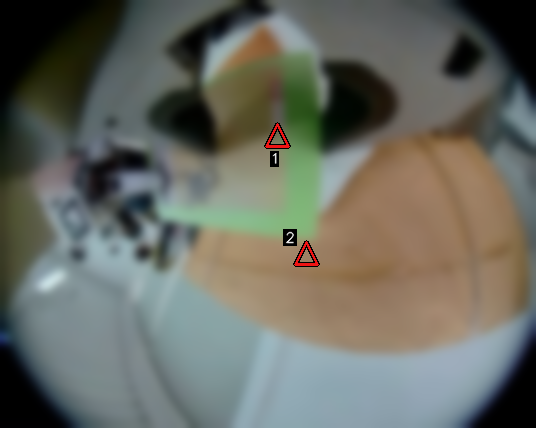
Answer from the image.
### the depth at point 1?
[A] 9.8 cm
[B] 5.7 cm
A

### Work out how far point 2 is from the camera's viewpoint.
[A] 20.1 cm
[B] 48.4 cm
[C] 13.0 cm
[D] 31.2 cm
B

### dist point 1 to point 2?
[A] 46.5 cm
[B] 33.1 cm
A

